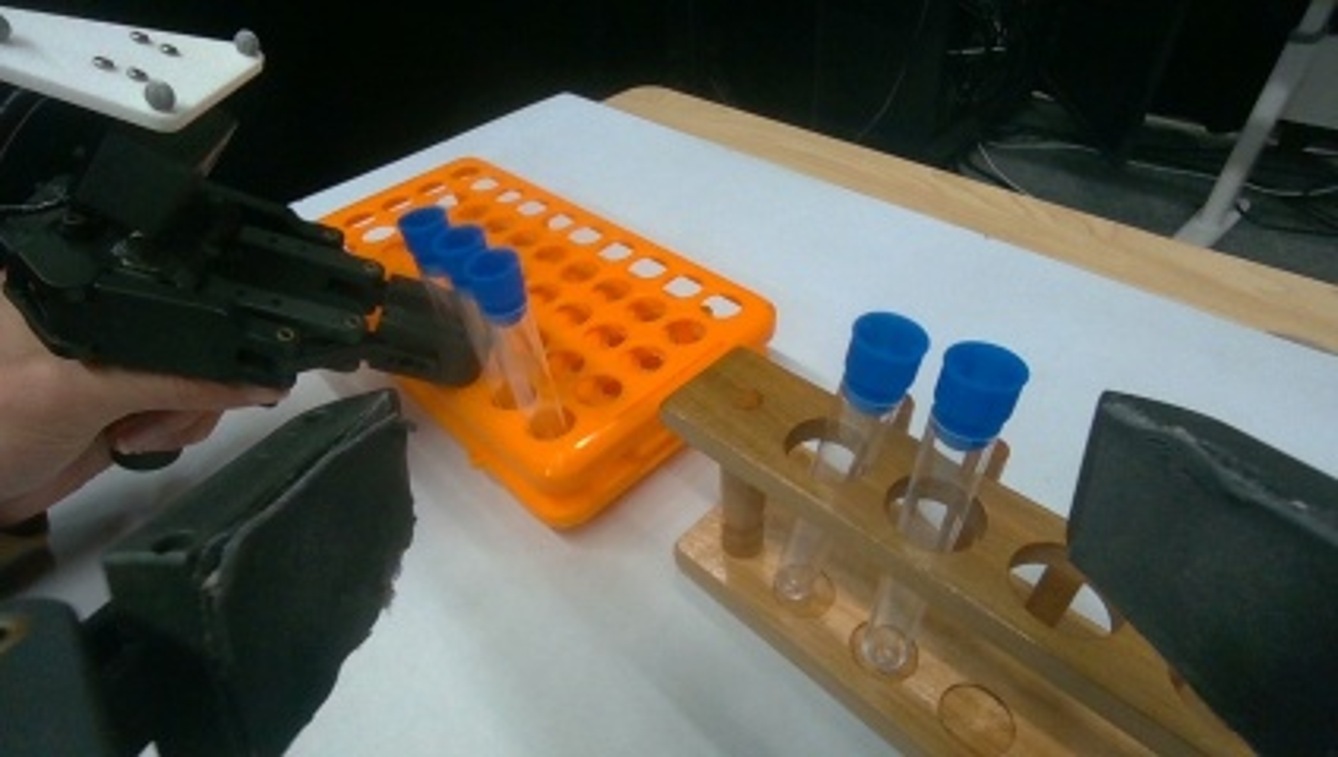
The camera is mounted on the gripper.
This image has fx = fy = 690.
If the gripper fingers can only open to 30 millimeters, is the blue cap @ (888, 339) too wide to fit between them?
no

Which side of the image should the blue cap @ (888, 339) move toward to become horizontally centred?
left

